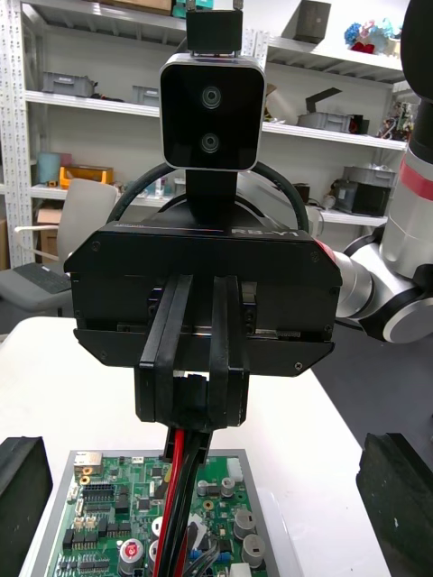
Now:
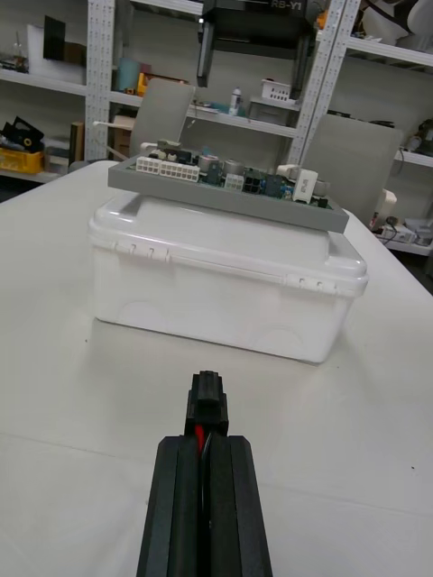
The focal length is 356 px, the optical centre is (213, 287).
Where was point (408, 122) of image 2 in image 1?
[321, 183]
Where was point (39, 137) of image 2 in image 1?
out of view
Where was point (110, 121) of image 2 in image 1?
[34, 218]
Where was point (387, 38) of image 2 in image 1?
[290, 116]
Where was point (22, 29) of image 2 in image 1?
out of view
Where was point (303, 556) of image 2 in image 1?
out of view
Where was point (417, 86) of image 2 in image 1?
[323, 153]
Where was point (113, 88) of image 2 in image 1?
[33, 183]
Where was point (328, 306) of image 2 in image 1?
out of view
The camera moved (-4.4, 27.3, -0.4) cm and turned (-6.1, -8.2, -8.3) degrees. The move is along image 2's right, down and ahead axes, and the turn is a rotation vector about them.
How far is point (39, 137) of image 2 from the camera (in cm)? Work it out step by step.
Match in image 1: out of view, so can't triangulate
Depth by eye: about 259.5 cm
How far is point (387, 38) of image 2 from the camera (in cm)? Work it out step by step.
Match in image 1: (290, 116)
Lens distortion: too large to triangulate
Depth by eye: about 230.6 cm
